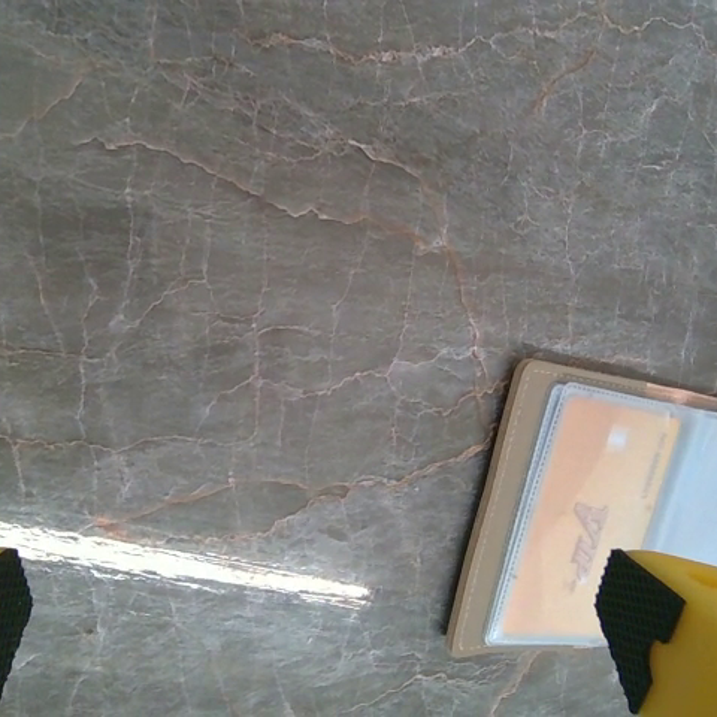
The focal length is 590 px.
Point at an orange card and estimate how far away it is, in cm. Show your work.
Position in the image: (608, 448)
Edges: (549, 637), (623, 405)
Apparent size = √((623 − 549)² + (637 − 405)²) = 244 px
Actual size ≈ 8.6 cm
Depth = focal length × actual size / apparent size = 590 × 8.6 / 244 = 20.8 cm
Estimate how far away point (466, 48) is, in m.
0.17
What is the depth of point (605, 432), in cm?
19.9
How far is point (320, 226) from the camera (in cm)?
16.2
